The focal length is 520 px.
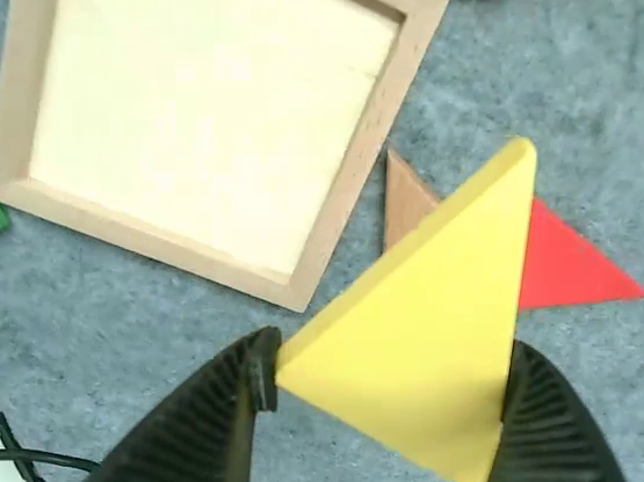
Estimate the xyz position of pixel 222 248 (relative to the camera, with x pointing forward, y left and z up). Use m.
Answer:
(0.200, 0.038, -0.003)

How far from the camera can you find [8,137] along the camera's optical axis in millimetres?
180

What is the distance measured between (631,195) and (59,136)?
202mm

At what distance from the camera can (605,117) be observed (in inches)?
6.90

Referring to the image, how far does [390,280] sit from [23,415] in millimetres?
215

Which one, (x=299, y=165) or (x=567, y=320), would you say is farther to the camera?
(x=567, y=320)

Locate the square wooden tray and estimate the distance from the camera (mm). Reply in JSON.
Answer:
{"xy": [353, 195], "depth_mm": 181}

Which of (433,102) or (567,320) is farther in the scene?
(567,320)

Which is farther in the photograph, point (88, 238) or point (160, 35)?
point (88, 238)

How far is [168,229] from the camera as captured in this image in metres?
0.198

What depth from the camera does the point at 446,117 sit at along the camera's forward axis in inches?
7.00

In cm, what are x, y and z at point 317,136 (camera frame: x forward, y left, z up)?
(17.7, 0.2, 3.5)

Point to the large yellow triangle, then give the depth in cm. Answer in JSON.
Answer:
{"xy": [429, 352], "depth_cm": 10.5}

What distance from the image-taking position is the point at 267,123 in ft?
0.583

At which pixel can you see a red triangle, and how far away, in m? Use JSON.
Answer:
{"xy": [567, 271], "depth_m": 0.189}

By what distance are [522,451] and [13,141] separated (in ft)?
0.590

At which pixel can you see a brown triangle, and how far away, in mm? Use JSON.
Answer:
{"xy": [405, 195], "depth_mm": 180}

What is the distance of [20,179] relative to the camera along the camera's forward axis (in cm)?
18.7

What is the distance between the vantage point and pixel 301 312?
20.1 centimetres

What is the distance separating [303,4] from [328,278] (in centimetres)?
9.8

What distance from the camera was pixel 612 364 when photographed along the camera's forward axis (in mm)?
215
